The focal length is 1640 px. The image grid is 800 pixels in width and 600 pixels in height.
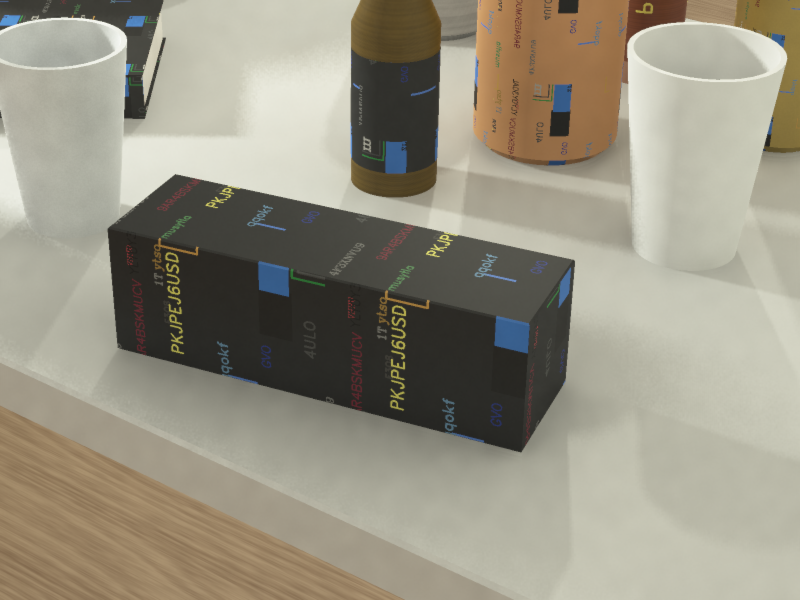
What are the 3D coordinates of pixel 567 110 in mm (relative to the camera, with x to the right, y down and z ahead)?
(95, -108, 932)

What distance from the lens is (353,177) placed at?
928 mm

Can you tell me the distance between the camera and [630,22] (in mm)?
1040

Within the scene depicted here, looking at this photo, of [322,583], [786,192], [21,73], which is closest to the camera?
[21,73]

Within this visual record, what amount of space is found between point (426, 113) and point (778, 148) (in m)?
0.22

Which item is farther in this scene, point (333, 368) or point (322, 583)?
point (322, 583)

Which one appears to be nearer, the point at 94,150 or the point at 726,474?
the point at 726,474

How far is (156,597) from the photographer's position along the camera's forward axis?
189.3cm

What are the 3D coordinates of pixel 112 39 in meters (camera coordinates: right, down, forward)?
(-0.151, -0.137, 0.860)

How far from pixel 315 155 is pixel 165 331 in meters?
0.23

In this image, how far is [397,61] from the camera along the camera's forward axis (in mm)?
875

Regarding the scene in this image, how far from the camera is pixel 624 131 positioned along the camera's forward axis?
3.272 ft

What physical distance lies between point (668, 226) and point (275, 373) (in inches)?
8.92

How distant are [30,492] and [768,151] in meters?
1.32

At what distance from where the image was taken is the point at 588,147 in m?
0.95

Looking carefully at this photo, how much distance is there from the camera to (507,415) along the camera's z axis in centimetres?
70.3

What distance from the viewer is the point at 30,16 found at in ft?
3.51
